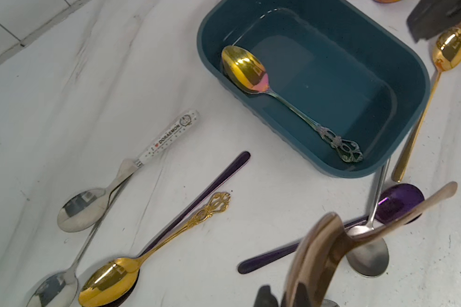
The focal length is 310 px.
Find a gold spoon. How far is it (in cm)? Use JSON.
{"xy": [114, 278], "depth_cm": 30.3}
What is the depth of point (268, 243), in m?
0.335
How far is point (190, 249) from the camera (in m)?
0.330
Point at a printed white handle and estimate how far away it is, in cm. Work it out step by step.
Location: (185, 121)
Edge pixels: (137, 165), (196, 111)
Apparent size = sqrt((196 - 137)**2 + (165 - 111)**2) = 80 px
Physical size ~ 8.8 cm
Distance from the camera = focal length * physical size / apparent size = 310 * 8.8 / 80 = 34.1 cm
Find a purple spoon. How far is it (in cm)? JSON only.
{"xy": [399, 196], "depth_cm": 33.4}
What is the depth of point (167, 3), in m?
0.429
